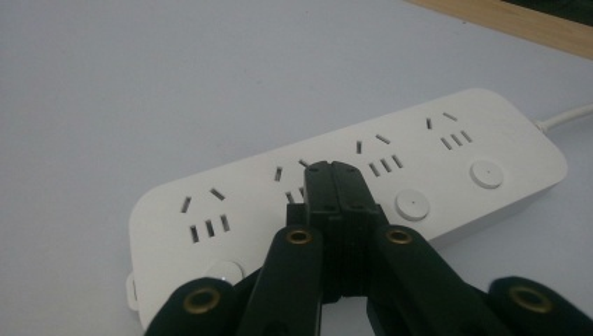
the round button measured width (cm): 1.4
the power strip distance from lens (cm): 12.8
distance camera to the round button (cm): 13.1
